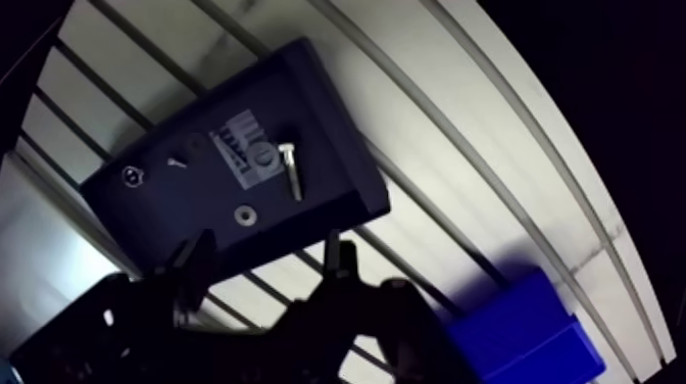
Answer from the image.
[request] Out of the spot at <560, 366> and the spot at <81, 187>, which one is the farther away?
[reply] The spot at <560, 366>.
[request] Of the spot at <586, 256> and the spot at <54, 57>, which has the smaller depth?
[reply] The spot at <54, 57>.
